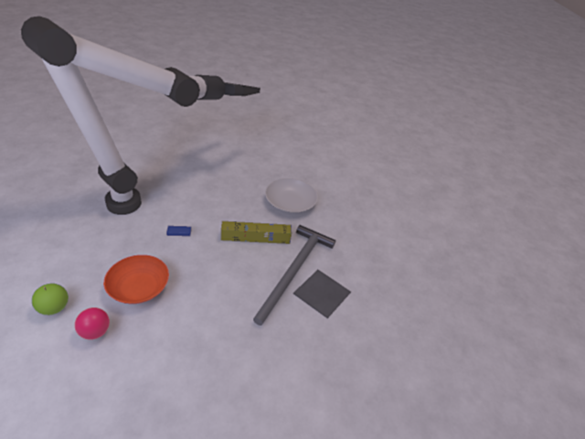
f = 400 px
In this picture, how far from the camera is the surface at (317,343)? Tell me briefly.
Roughly 0.866 m from the viewpoint.
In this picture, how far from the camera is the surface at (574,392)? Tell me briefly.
About 0.851 m from the camera.
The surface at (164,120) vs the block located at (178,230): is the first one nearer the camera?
No
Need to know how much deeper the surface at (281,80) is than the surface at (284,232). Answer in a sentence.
Depth difference is 0.815 m.
